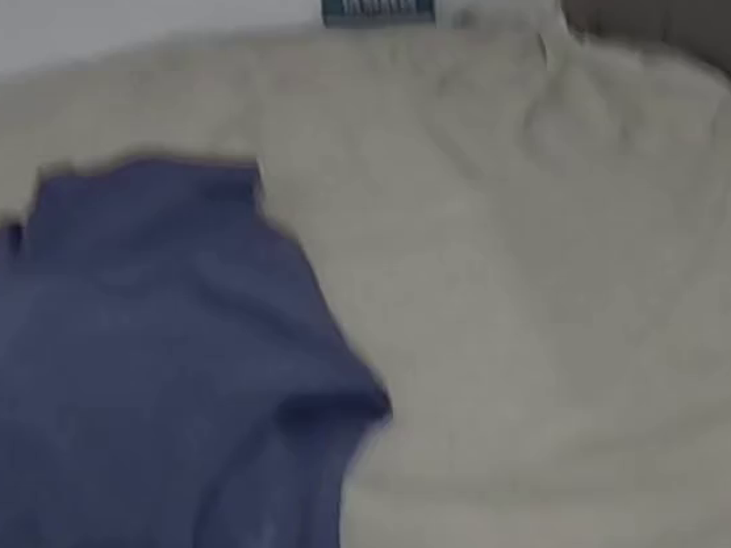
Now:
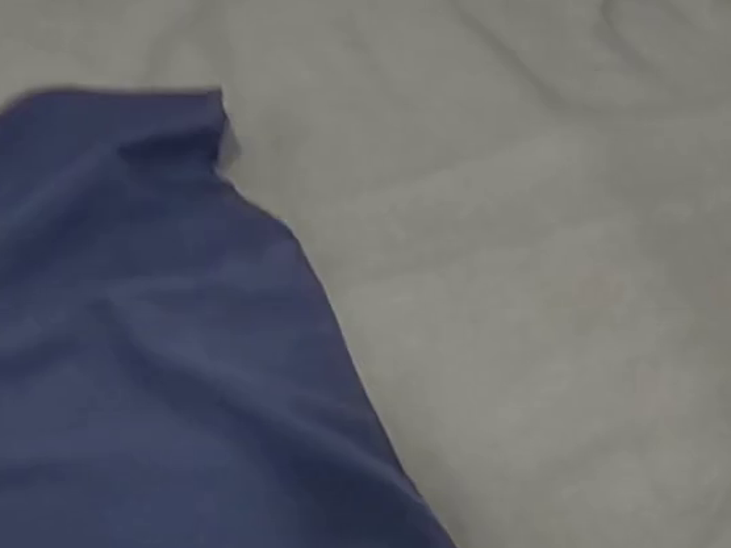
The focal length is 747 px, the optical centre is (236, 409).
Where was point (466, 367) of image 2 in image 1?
[387, 300]
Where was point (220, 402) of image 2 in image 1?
[247, 308]
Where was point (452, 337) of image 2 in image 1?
[381, 287]
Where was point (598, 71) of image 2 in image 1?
[508, 158]
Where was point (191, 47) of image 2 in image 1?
[238, 136]
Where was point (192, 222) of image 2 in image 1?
[237, 229]
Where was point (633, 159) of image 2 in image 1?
[514, 206]
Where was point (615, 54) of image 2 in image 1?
[523, 147]
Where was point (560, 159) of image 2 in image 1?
[466, 206]
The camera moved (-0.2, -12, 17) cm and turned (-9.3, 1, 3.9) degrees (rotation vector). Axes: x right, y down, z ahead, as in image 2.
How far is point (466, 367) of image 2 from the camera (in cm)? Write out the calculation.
Same point in image 1: (387, 300)
Lens distortion: small
With the camera's turn undone = (387, 300) rotated by (9.3, -1, -3.9) degrees = (367, 163)
Parallax in y = 163 - 367 = -204 px
Pixels from centre = 163 - 409 = -246 px
Depth = (focal length × move down - pixels from centre × move ahead) / parallax = (747 × (-12) - (-246) × 17) / (-204) = (-8964 - (-4182)) / (-204) = -4782 / (-204) = 23.4 cm
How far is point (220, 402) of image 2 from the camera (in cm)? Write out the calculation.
Same point in image 1: (247, 308)
Lens distortion: small
With the camera's turn undone = (247, 308) rotated by (9.3, -1, -3.9) degrees = (223, 181)
Parallax in y = 181 - 402 = -221 px
Pixels from centre = 181 - 409 = -228 px
Depth = (focal length × move down - pixels from centre × move ahead) / parallax = (747 × (-12) - (-228) × 17) / (-221) = (-8964 - (-3876)) / (-221) = -5088 / (-221) = 23.0 cm
